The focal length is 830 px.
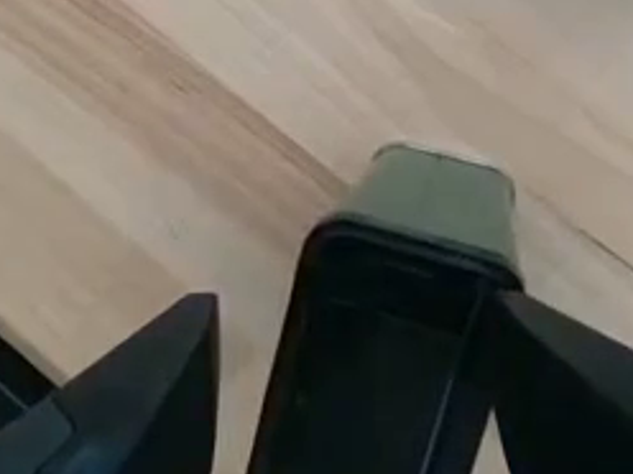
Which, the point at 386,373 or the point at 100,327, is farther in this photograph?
the point at 100,327

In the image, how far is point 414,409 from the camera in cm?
11.2

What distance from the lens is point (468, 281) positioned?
0.107 metres

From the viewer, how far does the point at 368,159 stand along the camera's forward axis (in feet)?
0.634

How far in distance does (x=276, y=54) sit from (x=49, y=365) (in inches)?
4.17

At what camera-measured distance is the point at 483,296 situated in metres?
0.107

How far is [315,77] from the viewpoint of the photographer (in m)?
0.191

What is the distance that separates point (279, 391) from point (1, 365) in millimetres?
137

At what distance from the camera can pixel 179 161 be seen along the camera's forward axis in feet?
0.666

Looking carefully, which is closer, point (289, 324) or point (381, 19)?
point (289, 324)

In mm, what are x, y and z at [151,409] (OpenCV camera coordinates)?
(-14, 15, 72)

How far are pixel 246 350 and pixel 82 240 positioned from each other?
0.140 meters

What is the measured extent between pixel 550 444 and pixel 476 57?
114 millimetres

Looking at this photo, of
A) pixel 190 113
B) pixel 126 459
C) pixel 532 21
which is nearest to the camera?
pixel 126 459

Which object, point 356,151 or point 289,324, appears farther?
point 356,151

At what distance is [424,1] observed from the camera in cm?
18.1

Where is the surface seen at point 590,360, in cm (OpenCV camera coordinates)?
(2.7, 1.2, 8.2)

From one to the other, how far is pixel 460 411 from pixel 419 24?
0.101m

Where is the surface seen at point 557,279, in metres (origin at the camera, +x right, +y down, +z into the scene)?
(0.055, 0.009, 0.190)

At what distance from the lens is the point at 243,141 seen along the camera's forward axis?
0.650ft

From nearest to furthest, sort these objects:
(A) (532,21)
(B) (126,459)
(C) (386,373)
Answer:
(B) (126,459), (C) (386,373), (A) (532,21)

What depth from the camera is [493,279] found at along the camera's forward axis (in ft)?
0.350

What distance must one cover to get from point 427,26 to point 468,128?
0.025 metres
